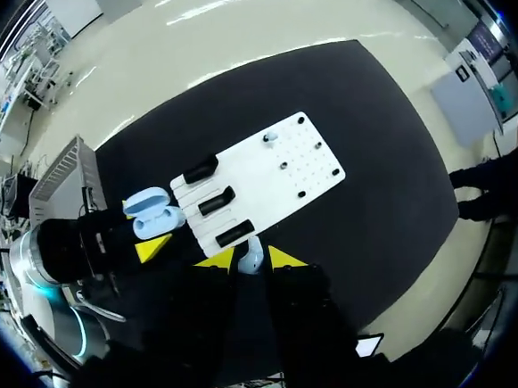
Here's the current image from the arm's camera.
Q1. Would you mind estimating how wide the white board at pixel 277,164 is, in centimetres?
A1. About 15.8 centimetres across.

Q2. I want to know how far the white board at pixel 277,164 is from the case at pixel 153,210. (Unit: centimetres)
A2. Roughly 23.3 centimetres in a straight line.

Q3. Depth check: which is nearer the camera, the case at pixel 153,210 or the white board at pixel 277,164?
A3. the case

